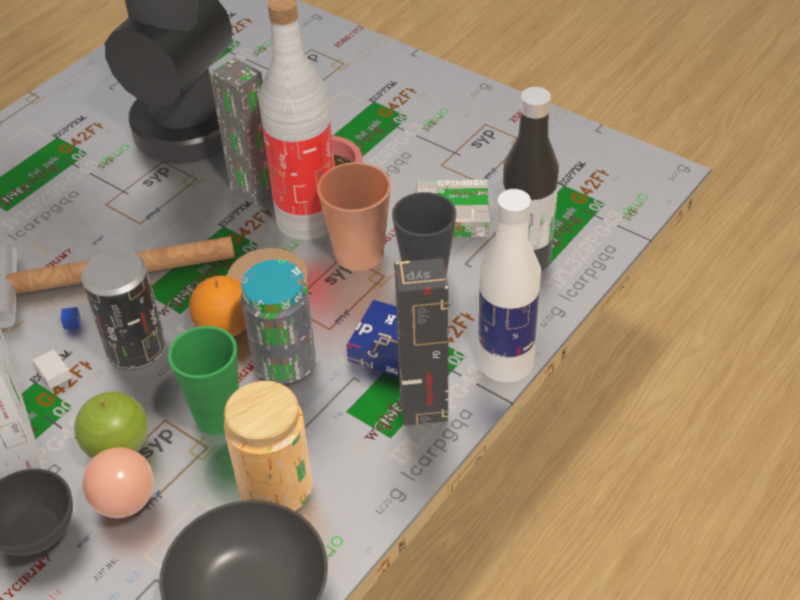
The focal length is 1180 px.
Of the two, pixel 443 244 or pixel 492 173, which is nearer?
pixel 443 244

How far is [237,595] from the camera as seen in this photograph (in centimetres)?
107.6

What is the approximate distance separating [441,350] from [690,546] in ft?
3.59

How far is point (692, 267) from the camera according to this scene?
250.3cm

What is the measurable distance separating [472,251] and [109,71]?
61.7cm

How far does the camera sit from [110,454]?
111.4cm

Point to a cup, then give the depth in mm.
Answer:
(424, 220), 1335 mm

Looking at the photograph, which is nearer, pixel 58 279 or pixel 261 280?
pixel 261 280

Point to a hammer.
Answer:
(73, 270)

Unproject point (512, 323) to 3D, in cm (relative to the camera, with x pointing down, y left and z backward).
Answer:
(2.3, -11.2, -117.5)

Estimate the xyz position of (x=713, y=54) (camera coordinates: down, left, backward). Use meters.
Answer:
(-0.630, -0.804, -3.020)

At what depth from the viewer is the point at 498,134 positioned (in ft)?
5.00

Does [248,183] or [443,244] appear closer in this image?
[443,244]

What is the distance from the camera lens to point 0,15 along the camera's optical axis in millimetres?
3244

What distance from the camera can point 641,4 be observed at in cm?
318.5

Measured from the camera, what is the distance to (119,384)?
1.26 m

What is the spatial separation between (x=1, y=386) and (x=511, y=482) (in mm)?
1247

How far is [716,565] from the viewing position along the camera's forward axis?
201.6 centimetres

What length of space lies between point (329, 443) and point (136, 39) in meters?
0.55
